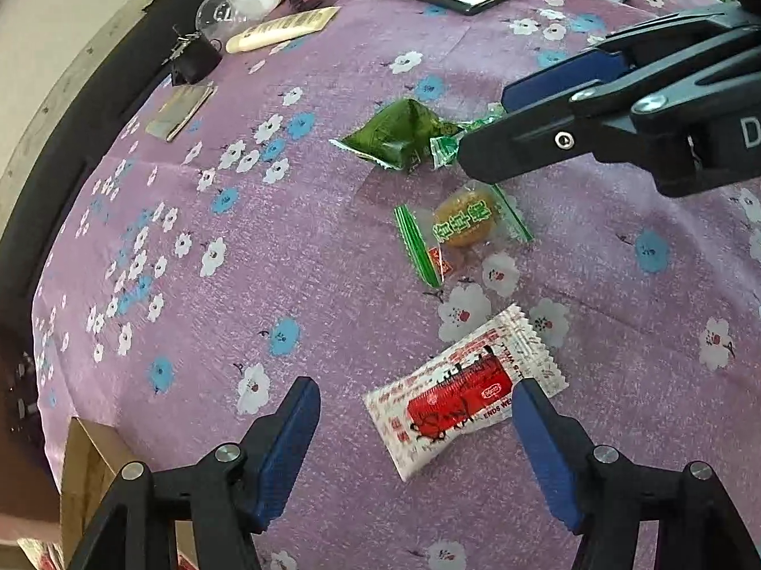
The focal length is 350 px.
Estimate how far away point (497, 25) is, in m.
0.210
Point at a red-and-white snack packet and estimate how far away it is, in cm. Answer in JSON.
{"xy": [456, 394], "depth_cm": 12.9}
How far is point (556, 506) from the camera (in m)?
0.069
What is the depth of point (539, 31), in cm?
19.6
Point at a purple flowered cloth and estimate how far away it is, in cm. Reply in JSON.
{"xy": [230, 260], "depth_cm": 19.5}
